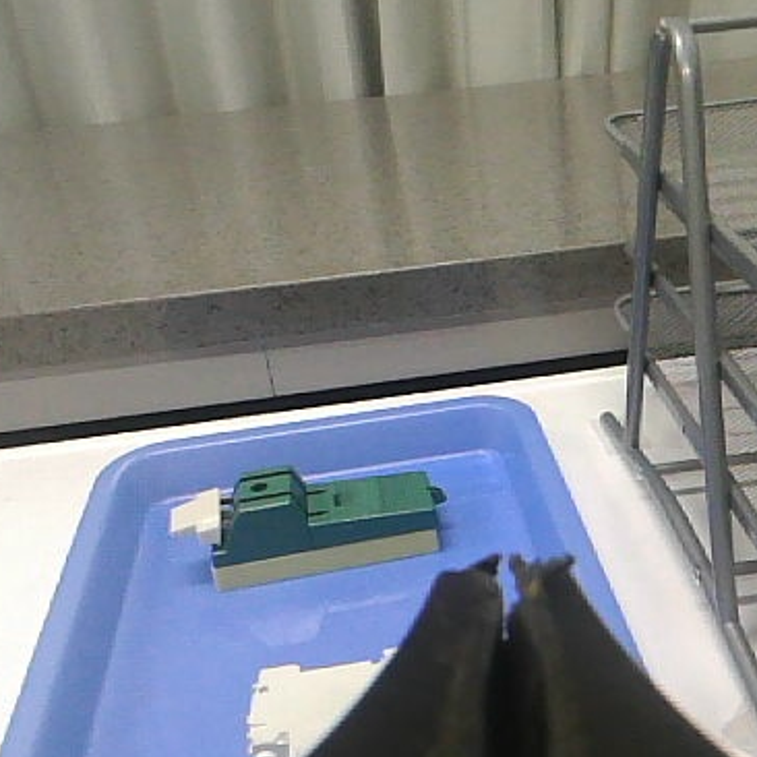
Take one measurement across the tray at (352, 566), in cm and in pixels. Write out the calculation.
Real size ≈ 29.4 cm
Edge pixels: (11, 726), (558, 470)
Size in the image = √((558 − 11)² + (726 − 470)²) = 604 px
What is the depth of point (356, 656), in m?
0.483
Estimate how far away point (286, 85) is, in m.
1.202
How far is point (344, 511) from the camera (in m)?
0.534
